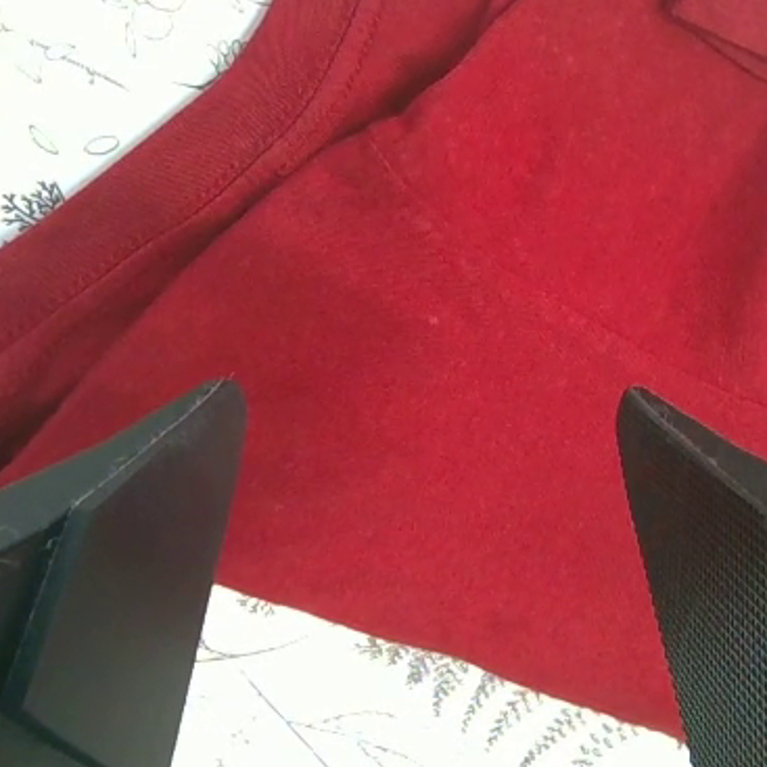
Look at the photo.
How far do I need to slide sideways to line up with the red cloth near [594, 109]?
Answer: right 44 millimeters
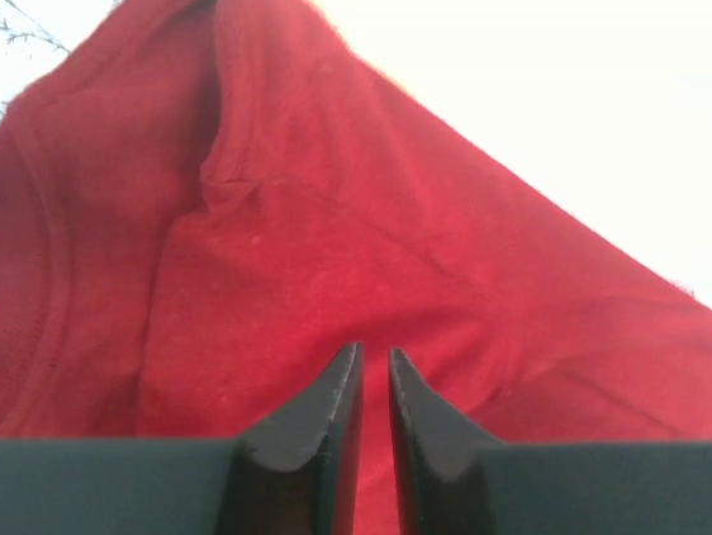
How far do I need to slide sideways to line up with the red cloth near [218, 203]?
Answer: left 52 millimeters
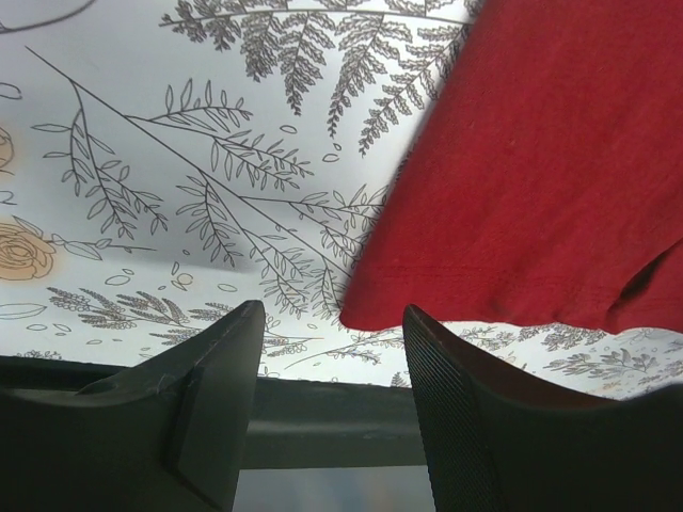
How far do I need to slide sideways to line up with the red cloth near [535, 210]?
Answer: right 78 millimeters
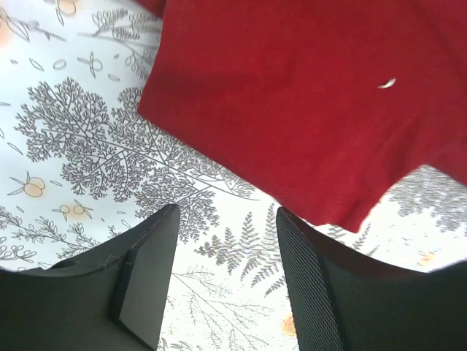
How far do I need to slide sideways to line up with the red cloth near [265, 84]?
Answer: right 23 millimeters
